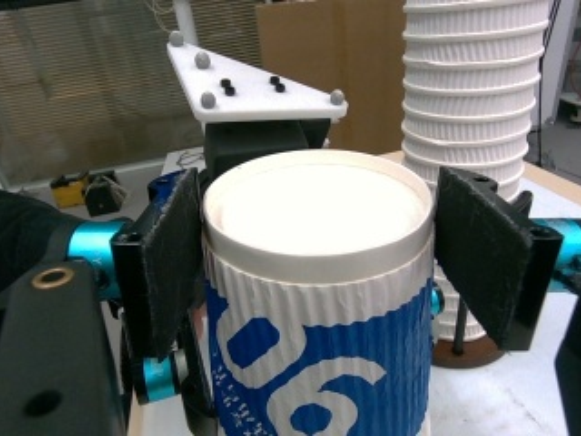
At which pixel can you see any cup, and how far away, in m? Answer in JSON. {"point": [320, 318], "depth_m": 0.083}
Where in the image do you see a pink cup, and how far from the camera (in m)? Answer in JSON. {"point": null, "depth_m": null}
